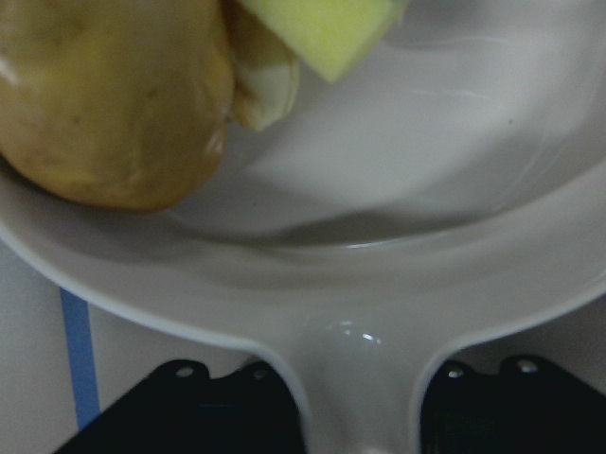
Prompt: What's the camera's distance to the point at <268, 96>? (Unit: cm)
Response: 13.4 centimeters.

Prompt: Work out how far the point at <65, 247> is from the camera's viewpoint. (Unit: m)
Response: 0.117 meters.

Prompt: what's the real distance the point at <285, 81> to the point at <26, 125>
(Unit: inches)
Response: 2.7 inches.

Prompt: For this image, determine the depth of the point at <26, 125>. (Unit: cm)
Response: 9.6 centimeters.

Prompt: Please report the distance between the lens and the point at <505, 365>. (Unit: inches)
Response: 4.1 inches.

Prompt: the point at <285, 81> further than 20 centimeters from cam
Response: No.

